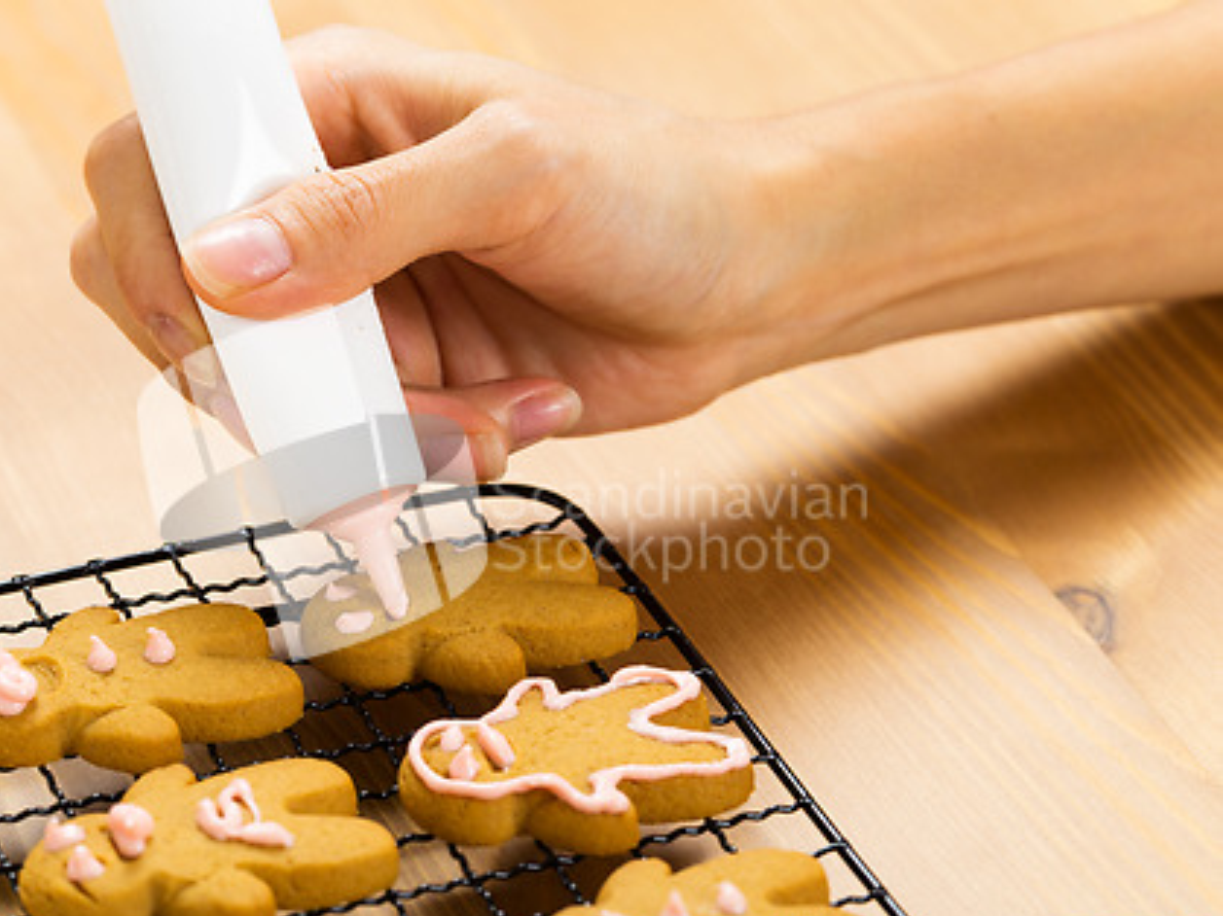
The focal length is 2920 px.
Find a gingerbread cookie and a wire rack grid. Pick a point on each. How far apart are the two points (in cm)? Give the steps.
Gingerbread cookie: at (211, 853), depth ≈ 47.5 cm
Wire rack grid: at (357, 730), depth ≈ 52.7 cm
Offset in the image plane ≈ 2.6 cm
Depth offset = 52.7 - 47.5 = 5.2 cm
Straight-line distance = √(offset in the image plane² + depth offset²) = √(2.6² + 5.2²) = 5.8 cm
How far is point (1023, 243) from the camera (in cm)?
63.0
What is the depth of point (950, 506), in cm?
59.4
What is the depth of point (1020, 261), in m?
0.633
